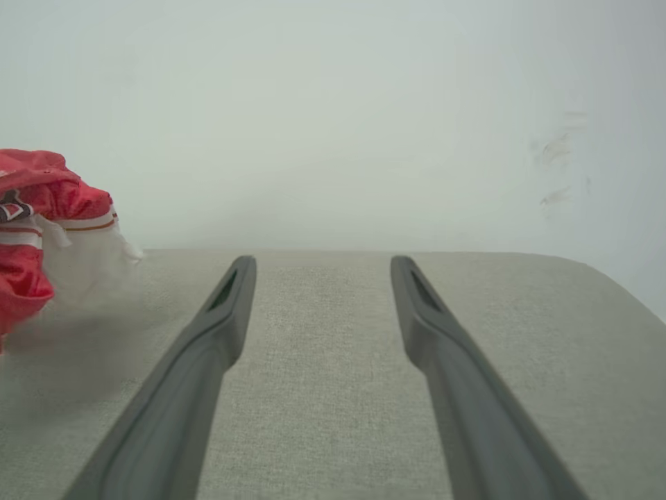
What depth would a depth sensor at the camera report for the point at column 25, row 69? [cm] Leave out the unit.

56.6

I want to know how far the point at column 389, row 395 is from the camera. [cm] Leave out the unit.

27.6

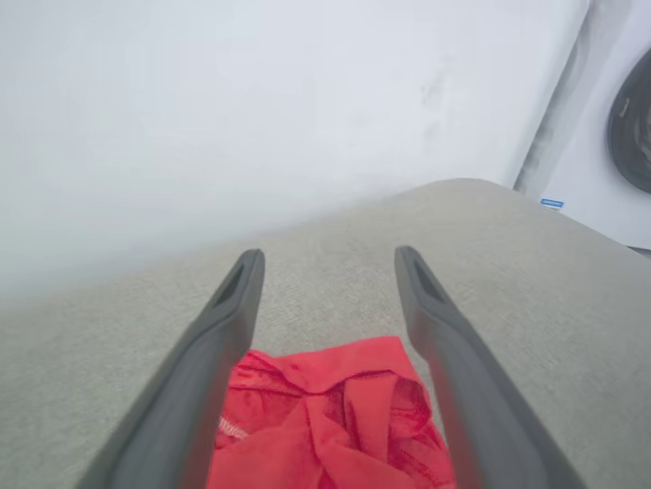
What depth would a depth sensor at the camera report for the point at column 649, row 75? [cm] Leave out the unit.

72.1

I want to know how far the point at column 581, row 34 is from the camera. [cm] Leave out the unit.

80.0

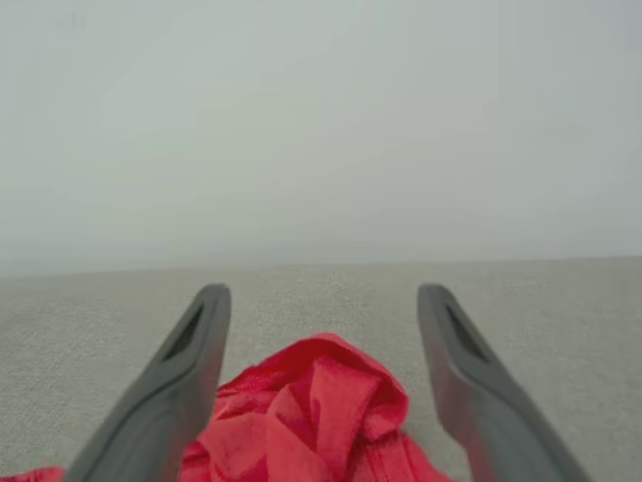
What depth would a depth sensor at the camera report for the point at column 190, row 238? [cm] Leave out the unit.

68.8

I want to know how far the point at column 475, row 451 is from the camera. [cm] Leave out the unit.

7.6

